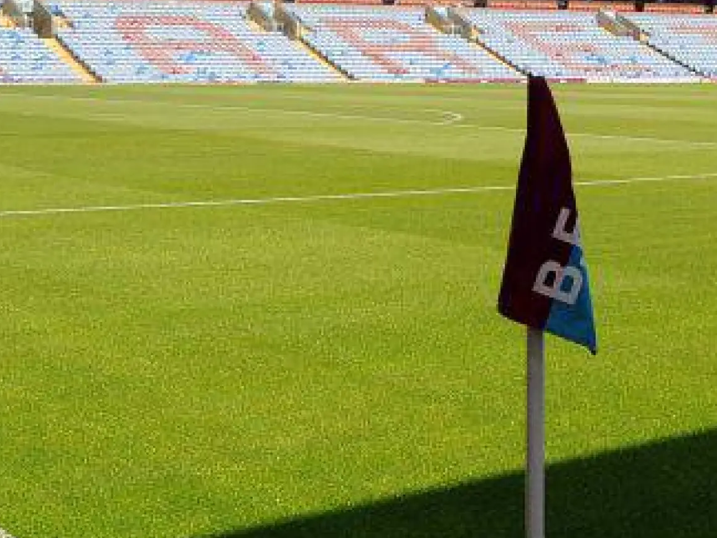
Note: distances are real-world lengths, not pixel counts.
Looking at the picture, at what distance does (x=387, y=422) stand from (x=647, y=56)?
5399cm

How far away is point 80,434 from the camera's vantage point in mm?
6796

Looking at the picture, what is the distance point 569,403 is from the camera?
716 centimetres

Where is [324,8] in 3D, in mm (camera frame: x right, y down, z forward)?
(-1113, -9236, 58141)

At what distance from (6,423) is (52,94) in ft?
106

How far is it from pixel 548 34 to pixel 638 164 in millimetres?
41569

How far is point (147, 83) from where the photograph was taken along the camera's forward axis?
154ft

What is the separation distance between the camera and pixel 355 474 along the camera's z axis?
20.2 ft

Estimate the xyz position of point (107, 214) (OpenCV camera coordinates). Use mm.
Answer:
(-2117, -463, 14282)

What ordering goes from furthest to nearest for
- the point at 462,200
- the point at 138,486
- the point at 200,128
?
1. the point at 200,128
2. the point at 462,200
3. the point at 138,486

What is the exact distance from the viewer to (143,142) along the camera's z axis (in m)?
22.5

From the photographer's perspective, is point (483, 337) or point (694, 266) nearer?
point (483, 337)

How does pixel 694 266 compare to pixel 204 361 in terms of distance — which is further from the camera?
pixel 694 266

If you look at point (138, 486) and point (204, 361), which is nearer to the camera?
point (138, 486)

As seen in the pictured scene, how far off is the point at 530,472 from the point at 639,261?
8260 millimetres

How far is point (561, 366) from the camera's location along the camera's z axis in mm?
7850

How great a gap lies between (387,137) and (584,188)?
779 cm

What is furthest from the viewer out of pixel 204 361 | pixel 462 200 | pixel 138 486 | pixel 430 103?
pixel 430 103

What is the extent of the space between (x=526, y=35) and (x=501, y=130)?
3384cm

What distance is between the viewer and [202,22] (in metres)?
54.0

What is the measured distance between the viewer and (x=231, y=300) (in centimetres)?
991

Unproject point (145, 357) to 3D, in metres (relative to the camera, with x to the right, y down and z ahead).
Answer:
(-1.05, 0.45, 8.30)

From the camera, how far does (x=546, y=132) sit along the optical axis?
2.94 meters
